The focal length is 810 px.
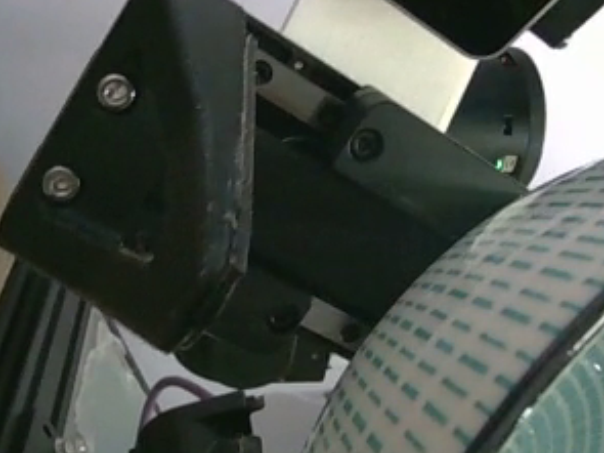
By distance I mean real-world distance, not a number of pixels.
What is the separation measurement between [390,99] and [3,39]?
50.4 cm

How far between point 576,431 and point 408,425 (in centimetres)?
7.5

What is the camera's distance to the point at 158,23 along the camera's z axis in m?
0.142

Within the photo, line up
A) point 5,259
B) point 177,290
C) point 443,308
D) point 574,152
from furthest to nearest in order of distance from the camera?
point 574,152
point 5,259
point 177,290
point 443,308

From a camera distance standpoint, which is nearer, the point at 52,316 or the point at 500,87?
the point at 500,87

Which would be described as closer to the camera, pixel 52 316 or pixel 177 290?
pixel 177 290

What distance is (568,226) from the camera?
0.216 ft

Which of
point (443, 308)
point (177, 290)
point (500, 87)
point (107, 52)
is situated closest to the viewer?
point (443, 308)

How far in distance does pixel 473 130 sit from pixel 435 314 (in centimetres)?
20.7

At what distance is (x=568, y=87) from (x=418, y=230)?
542 millimetres

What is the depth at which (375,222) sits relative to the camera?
18.8 cm

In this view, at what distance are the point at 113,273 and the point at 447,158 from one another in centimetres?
8.8

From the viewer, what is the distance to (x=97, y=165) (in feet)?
0.519

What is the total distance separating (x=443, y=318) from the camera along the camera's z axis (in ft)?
0.228

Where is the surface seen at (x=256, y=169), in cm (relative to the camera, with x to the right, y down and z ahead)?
(-1.0, -1.3, 18.1)

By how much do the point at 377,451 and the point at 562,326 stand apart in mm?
19

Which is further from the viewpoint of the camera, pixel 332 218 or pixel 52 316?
pixel 52 316

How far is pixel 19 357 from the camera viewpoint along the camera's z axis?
52.8cm

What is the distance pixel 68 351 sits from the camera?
2.006ft

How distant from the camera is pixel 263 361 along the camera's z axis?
0.202 metres

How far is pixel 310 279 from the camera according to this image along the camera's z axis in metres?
0.190

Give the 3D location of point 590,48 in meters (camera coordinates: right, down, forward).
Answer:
(0.242, -0.150, 0.667)

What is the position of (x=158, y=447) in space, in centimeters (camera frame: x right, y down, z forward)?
(-7.4, 11.3, 41.6)
